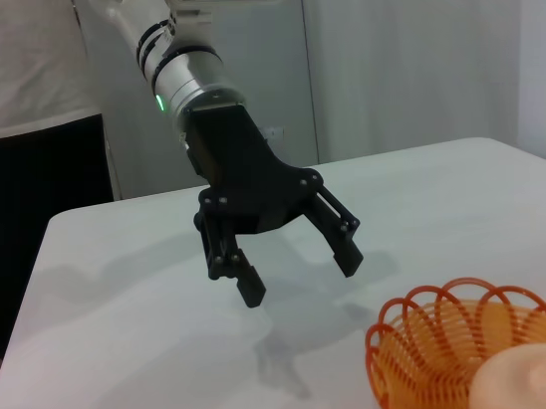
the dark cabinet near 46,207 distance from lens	1049 mm
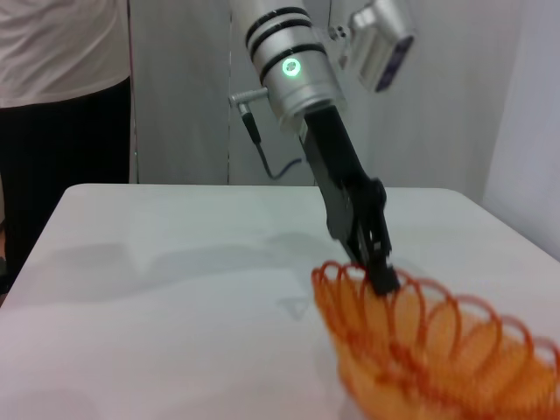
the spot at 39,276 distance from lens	507 mm
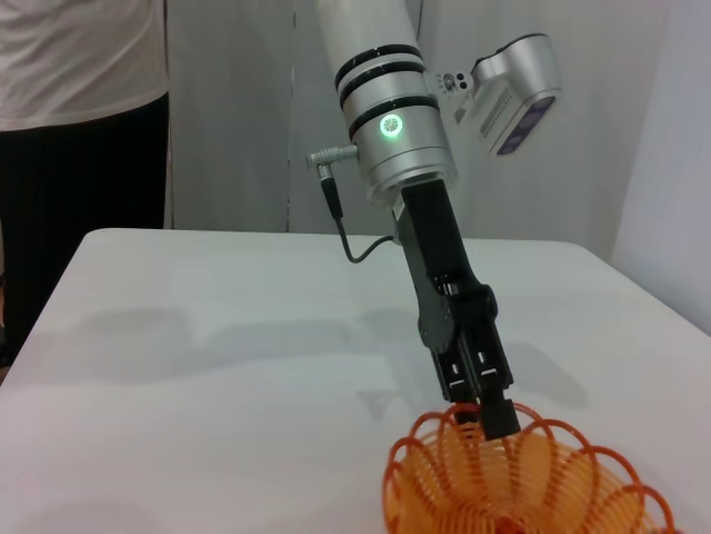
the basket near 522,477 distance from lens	366 mm
